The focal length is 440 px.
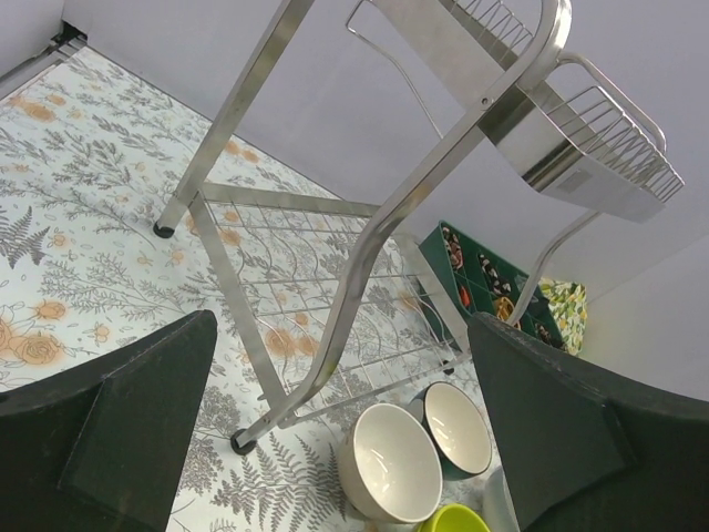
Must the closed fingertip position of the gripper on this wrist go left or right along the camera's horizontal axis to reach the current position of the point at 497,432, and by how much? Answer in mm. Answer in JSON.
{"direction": "right", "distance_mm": 45}

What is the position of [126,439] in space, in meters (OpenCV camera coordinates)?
(-0.047, 0.036, 0.092)

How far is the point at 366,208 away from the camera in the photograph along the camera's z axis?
747 mm

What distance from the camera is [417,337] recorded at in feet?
2.27

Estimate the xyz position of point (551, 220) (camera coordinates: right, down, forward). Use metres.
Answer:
(0.423, -0.103, 0.890)

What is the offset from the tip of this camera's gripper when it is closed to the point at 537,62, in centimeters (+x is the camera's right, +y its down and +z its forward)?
(9.3, -11.7, 5.6)

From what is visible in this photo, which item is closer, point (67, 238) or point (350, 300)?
point (350, 300)

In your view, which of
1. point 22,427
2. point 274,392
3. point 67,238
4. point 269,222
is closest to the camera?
point 22,427

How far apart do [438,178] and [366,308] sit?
41.3 cm

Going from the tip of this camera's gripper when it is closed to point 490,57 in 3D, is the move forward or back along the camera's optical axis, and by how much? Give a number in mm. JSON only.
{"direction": "forward", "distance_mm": 76}

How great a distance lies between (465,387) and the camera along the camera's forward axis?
0.69 m

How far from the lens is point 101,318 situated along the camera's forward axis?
1.322 ft

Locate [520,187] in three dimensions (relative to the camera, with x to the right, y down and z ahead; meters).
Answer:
(0.338, -0.159, 0.838)

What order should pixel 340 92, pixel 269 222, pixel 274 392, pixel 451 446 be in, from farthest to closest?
pixel 340 92, pixel 269 222, pixel 451 446, pixel 274 392

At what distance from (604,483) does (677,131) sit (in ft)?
2.97

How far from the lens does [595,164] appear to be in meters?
0.24

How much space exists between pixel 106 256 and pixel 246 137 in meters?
0.40

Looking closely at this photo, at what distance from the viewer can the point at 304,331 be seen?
21.68 inches

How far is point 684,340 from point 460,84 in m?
0.90

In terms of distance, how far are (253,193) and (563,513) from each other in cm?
52.0

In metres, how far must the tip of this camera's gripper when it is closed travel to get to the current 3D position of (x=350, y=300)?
0.16

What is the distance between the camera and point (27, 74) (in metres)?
0.54

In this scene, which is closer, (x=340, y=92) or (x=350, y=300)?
(x=350, y=300)

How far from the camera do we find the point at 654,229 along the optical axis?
2.966 ft

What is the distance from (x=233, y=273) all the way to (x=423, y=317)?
15.15 inches

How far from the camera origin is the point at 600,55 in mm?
663

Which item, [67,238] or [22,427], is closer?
[22,427]
